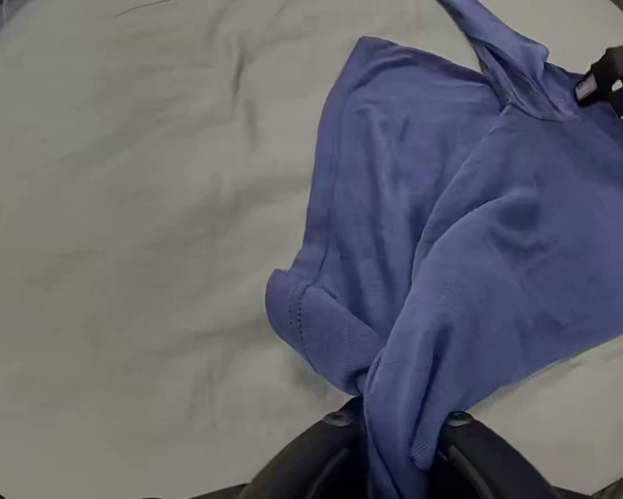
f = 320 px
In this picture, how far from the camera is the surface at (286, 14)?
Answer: 12.0 inches.
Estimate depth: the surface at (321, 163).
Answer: 8.8 inches.
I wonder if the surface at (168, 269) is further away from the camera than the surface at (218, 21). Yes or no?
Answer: No.
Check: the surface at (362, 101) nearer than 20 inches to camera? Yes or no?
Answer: Yes.
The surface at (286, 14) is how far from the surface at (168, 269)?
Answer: 11.8 inches.
